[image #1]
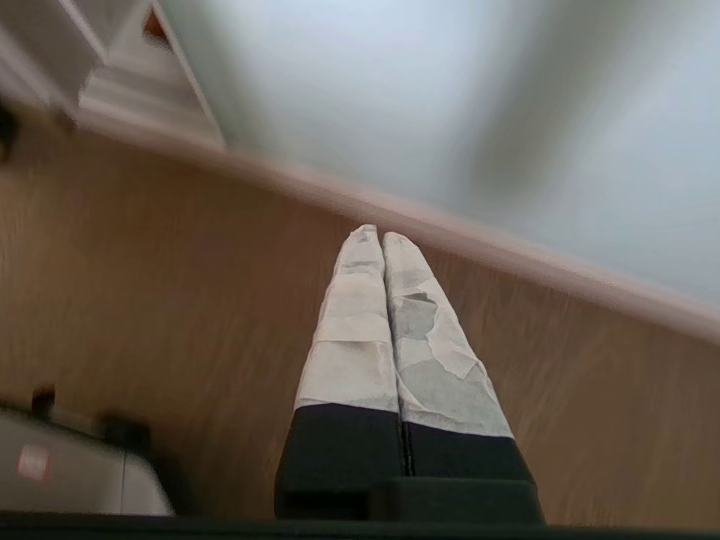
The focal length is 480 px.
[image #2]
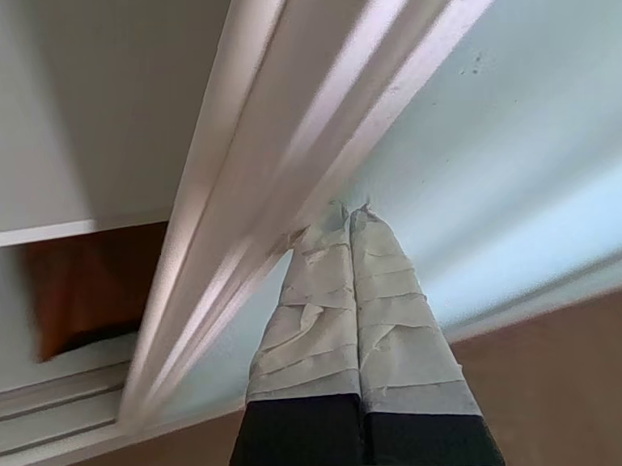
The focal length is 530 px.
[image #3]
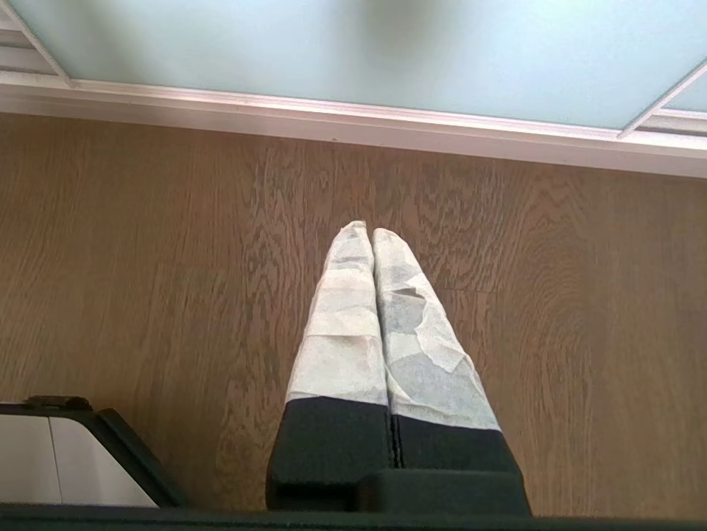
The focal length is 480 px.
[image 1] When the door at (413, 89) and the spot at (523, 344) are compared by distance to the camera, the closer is the door at (413, 89).
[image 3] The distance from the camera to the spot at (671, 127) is 727 millimeters.
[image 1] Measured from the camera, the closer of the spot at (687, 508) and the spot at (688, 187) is the spot at (688, 187).
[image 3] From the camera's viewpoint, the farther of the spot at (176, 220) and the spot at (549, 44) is the spot at (176, 220).
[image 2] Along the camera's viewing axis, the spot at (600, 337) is 1153 millimeters out.
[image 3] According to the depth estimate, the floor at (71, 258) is 692 millimeters from the camera.
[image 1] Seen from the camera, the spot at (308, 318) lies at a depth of 801 millimeters.
